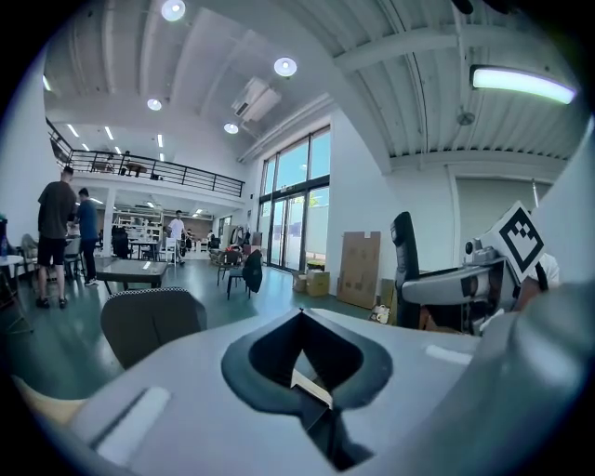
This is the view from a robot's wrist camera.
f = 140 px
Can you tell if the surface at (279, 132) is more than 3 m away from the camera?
yes
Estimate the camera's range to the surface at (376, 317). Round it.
1.8 m
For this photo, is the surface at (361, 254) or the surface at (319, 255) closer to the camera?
the surface at (361, 254)
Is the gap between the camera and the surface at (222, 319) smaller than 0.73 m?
no
